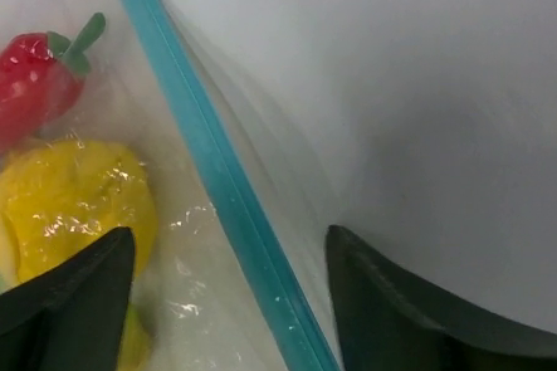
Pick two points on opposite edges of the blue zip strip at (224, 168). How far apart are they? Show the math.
True size ≈ 1.4 cm
Opposite edges: (202, 180), (239, 162)
Size in the image = √((239 - 202)² + (180 - 162)²) = 41 px
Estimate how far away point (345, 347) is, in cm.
11.6
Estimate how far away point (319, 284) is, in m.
0.155
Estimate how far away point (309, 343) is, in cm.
14.1
